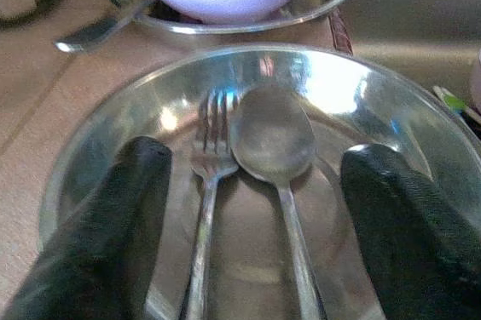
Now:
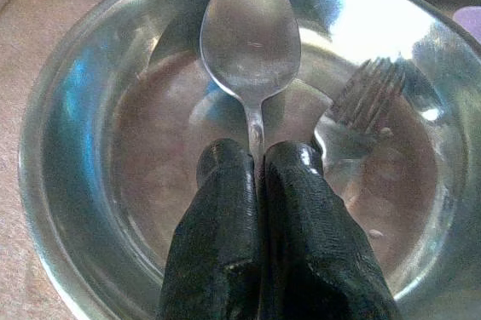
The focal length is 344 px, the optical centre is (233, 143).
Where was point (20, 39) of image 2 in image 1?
[70, 102]
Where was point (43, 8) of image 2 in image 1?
[89, 74]
